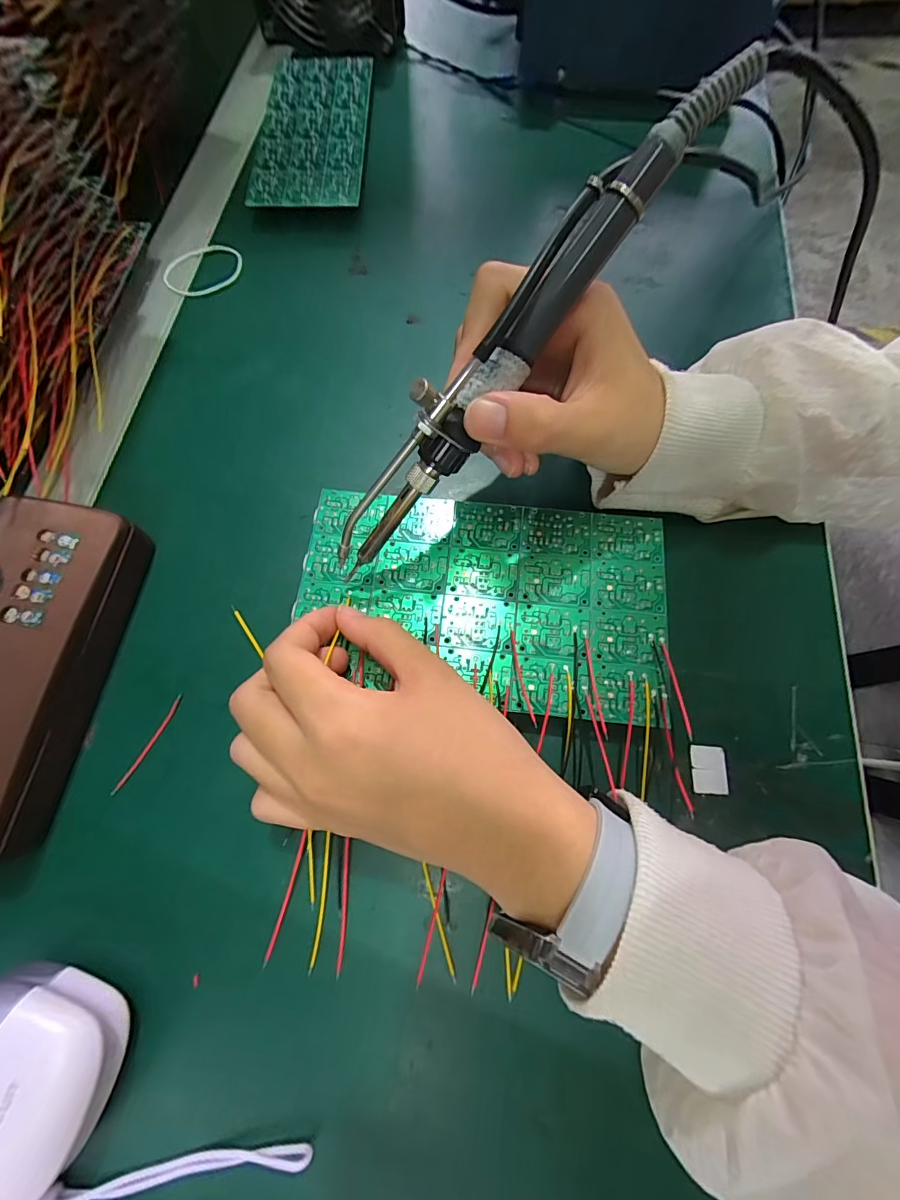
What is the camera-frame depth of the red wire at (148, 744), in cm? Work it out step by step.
Edges: (182, 698), (113, 796)
Real span across the line of sight ≈ 5.5 cm
Span in the image = √((182 - 113)² + (796 - 698)²) = 120 px
Focal length ≈ 450 px
Distance from the camera = focal length · real span / span in the image = 450 · 5.5 / 120 = 20.6 cm
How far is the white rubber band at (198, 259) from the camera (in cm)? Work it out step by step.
Edges: (163, 284), (242, 259)
Real span across the line of sight ≈ 5.6 cm
Span in the image = √((242 - 163)² + (284 - 259)²) = 83 px
Distance from the camera = focal length · real span / span in the image = 450 · 5.6 / 83 = 30.4 cm
